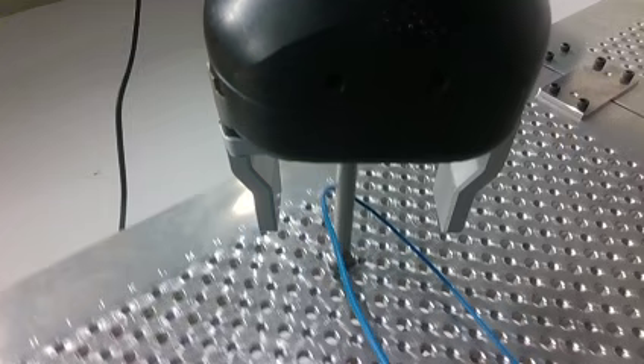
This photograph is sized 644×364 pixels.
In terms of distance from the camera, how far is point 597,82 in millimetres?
453

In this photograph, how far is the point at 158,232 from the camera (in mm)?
329

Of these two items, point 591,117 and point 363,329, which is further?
point 591,117

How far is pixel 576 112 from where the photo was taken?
0.423 m

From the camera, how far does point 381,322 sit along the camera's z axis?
0.936 ft

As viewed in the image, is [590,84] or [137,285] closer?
[137,285]

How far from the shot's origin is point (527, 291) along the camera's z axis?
300 mm

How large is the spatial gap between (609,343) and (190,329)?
0.825 feet

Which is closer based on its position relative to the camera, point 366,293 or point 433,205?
point 366,293

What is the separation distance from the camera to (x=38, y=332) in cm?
27.8

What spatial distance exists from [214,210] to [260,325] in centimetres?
10.1

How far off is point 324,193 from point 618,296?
0.683 ft

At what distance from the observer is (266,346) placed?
27.4cm

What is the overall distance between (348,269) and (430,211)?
8.2 centimetres

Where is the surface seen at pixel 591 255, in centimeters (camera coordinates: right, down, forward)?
(18.4, 4.1, 32.3)

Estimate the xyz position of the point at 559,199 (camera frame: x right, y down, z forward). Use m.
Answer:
(0.177, 0.002, 0.354)

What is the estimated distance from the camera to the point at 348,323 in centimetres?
28.3

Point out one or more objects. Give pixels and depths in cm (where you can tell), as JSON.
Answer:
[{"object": "cable", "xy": [331, 231]}, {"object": "thin upright post", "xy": [345, 200], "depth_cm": 26.4}]
